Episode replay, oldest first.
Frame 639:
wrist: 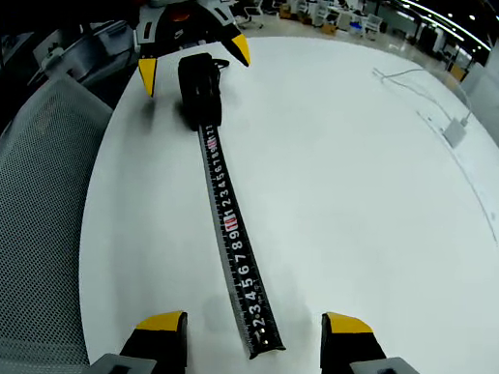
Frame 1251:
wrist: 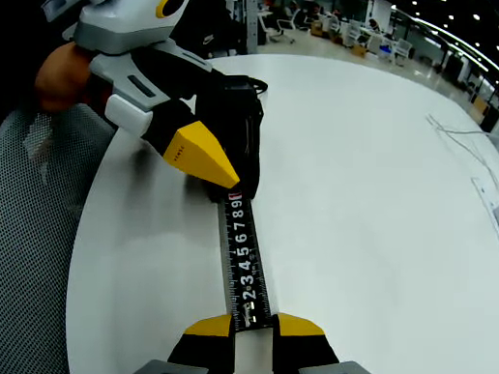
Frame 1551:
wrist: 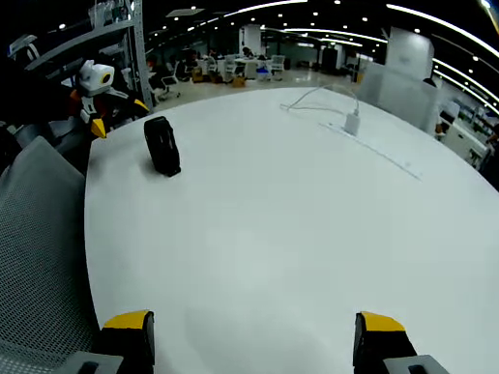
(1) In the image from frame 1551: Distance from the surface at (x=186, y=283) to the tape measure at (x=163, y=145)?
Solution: I'd say 22.4 cm.
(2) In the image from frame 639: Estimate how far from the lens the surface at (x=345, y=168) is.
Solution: The camera is 20.3 cm from the surface at (x=345, y=168).
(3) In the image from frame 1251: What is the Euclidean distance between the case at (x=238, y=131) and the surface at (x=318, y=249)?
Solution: Best guess: 10.4 cm.
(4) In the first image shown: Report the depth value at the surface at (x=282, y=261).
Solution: Its depth is about 15.1 cm.
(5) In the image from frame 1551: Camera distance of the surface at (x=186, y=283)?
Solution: About 17.6 cm from the camera.
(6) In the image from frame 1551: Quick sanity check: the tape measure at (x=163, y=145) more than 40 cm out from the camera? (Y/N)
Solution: N
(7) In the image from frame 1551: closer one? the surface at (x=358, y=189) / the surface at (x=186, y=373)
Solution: That would be the surface at (x=186, y=373).
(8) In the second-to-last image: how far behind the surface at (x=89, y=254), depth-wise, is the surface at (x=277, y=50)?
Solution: It's 227.8 cm farther away.
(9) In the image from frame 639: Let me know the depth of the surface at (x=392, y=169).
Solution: Close to 20.4 cm.
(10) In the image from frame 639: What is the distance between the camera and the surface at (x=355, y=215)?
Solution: Maybe 17.2 cm.
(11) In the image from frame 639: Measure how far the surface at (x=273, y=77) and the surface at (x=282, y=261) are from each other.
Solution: Best guess: 29.6 cm.
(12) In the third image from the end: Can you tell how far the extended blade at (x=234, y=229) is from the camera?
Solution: 15.9 cm from the camera.
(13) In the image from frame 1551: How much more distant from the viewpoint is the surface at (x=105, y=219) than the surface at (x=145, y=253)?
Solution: Roughly 4.0 cm.
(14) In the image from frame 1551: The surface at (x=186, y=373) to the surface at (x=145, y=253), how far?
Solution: Just about 13.8 cm.
